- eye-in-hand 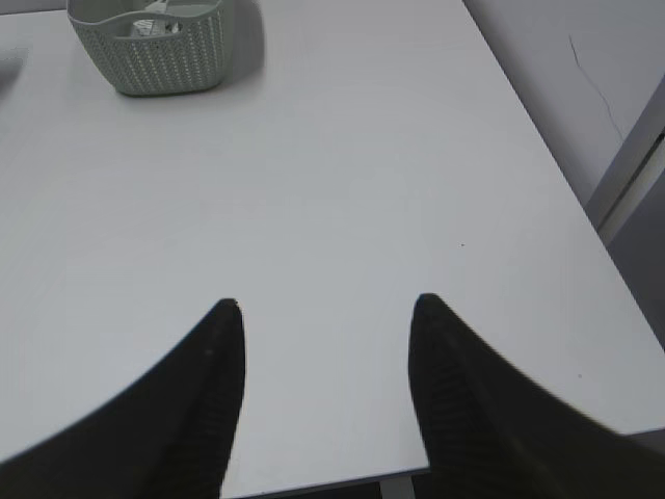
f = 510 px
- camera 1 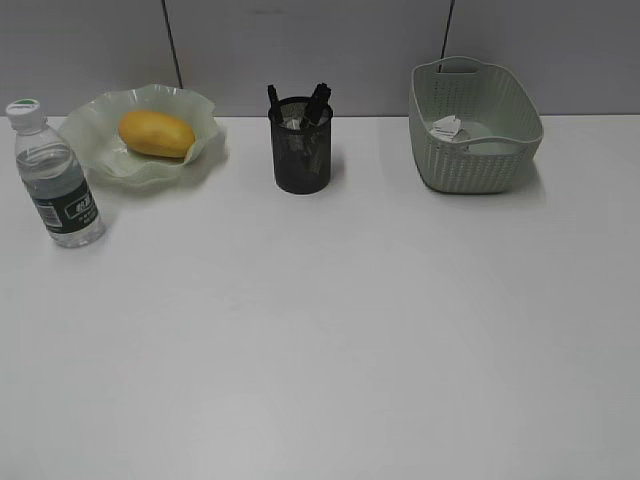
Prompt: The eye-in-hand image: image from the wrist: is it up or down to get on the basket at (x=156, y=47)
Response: up

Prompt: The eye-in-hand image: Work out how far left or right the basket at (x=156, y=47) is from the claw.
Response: left by 15.2 cm

